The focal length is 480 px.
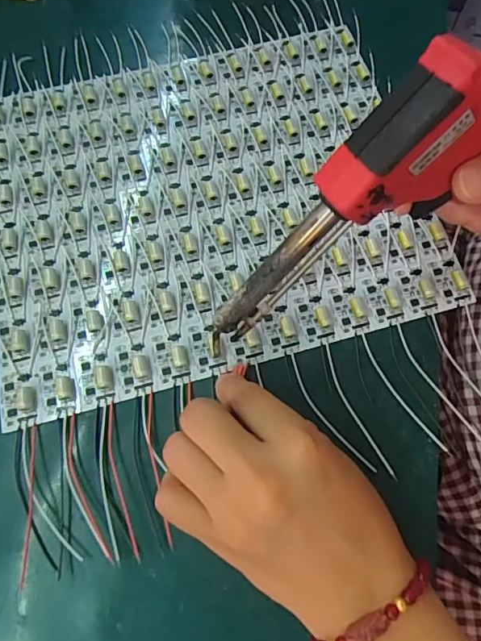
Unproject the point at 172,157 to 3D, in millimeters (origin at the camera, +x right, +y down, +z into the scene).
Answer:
(-48, -115, 332)

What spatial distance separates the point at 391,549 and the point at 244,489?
74 millimetres

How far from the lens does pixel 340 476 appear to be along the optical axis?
21.2 centimetres

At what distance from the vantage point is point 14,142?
0.338 m

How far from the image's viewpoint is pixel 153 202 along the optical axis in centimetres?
32.3

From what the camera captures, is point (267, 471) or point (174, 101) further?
point (174, 101)

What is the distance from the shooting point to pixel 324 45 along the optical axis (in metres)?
0.359

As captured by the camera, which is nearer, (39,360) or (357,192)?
(357,192)

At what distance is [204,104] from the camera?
346 millimetres

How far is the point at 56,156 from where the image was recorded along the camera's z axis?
0.337m

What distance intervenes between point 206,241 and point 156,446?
12.9 cm

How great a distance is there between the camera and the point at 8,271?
314 millimetres

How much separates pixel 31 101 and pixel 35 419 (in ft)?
0.745

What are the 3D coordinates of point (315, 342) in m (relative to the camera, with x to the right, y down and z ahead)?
(0.046, 0.013, 0.294)

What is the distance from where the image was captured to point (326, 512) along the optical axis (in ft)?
0.676

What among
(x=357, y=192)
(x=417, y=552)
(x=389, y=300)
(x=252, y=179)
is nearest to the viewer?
(x=357, y=192)

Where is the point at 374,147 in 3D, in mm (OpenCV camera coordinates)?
(56, -73, 194)

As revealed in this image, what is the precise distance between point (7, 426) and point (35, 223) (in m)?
0.129

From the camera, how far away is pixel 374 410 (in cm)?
28.1

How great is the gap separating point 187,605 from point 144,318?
0.154 m

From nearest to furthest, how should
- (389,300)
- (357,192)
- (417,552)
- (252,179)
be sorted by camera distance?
(357,192) < (417,552) < (389,300) < (252,179)

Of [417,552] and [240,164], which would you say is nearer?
[417,552]

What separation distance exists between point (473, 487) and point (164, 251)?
280 mm
